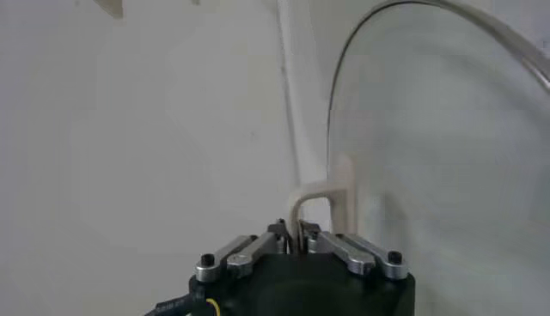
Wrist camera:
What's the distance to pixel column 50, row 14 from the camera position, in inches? 17.1
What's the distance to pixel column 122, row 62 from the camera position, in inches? 18.3
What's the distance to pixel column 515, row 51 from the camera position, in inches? 4.5
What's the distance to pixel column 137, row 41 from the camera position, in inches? 18.2
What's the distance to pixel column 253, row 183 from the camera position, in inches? 21.3
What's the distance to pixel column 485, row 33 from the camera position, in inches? 4.9
